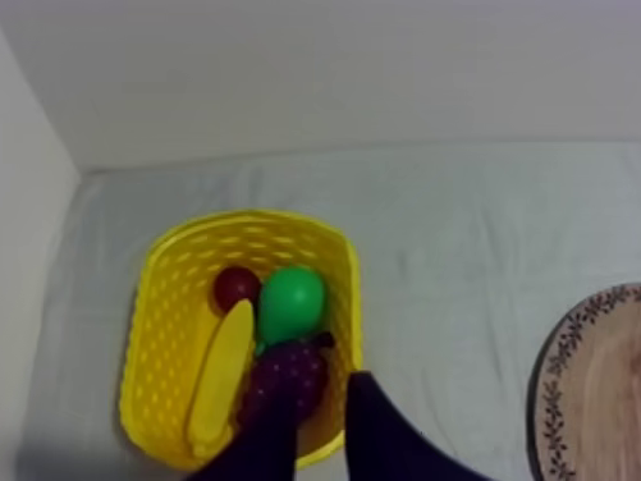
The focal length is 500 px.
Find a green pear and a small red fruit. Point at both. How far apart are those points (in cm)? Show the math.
Green pear: at (291, 301), depth ≈ 45.1 cm
Small red fruit: at (236, 284), depth ≈ 48.2 cm
Gap across the image ≈ 5.6 cm
Depth gap = 48.2 - 45.1 = 3.1 cm
Total distance = √(gap across the image² + depth gap²) = √(5.6² + 3.1²) = 6.4 cm
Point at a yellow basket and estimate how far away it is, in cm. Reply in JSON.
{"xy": [164, 320], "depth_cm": 43.3}
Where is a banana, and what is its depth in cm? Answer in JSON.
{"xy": [220, 380], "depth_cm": 43.9}
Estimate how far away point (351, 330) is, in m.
0.412
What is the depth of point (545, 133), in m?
0.595
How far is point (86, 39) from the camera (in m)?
0.472
